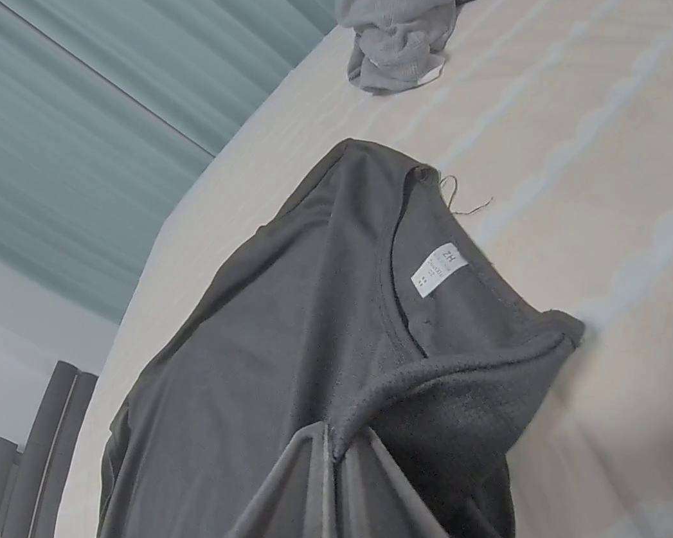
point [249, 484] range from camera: 0.198 m
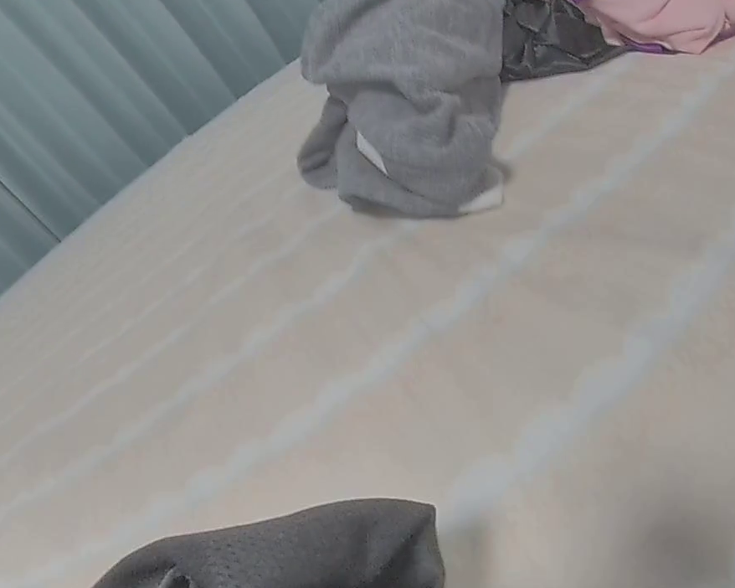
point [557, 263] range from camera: 0.208 m
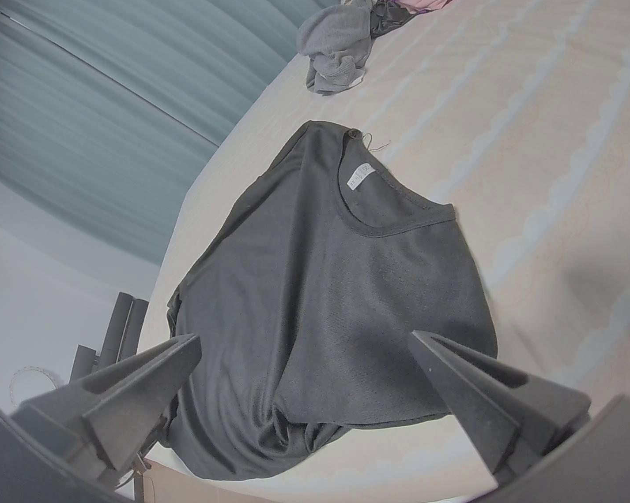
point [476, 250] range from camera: 0.136 m
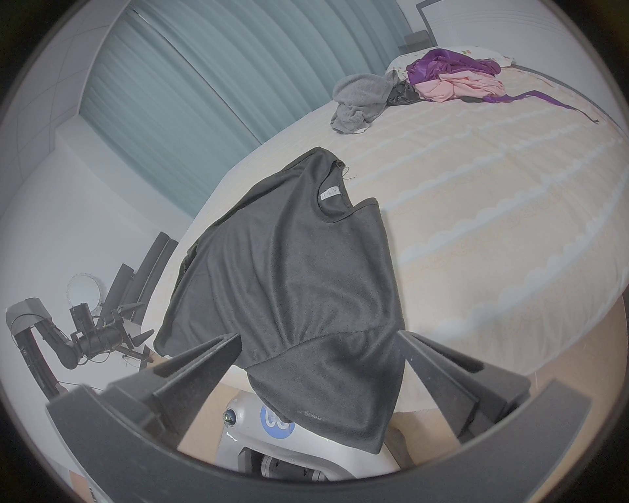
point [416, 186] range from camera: 0.184 m
